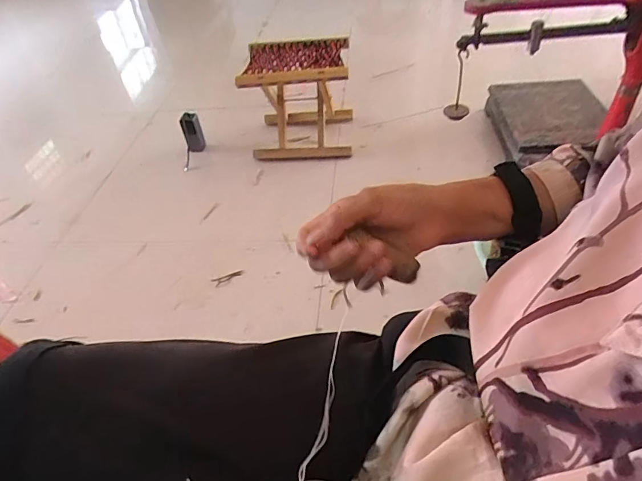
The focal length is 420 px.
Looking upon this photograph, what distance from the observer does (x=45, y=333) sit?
3.287 ft

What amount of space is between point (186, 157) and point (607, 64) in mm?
1473

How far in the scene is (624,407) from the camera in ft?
0.629

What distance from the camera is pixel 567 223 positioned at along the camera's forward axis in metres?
0.309

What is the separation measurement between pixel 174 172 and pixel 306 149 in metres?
0.450

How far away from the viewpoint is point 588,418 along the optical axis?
0.660 ft

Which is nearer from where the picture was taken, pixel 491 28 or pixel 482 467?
pixel 482 467

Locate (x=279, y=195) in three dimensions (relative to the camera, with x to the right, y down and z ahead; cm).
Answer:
(-13.5, -14.8, 138.2)

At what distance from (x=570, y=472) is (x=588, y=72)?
1.652 meters

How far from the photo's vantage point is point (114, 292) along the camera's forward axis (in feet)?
3.501

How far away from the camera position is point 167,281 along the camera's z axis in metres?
1.051

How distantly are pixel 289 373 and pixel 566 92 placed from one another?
1.501 m

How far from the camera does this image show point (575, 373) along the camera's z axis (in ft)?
0.691

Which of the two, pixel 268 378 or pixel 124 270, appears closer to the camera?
pixel 268 378

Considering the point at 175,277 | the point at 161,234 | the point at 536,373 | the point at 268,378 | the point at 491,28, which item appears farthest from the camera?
the point at 161,234

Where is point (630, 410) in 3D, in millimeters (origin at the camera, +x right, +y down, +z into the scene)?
(139, 76, 190)

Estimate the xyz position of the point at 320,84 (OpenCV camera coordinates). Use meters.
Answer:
(-0.003, -0.480, 1.294)

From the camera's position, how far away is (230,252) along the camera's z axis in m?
1.121

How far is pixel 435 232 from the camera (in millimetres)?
347

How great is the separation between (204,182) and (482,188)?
112.7 centimetres

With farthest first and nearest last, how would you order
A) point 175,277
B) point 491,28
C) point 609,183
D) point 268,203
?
point 268,203
point 175,277
point 491,28
point 609,183

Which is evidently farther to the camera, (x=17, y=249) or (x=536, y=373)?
(x=17, y=249)
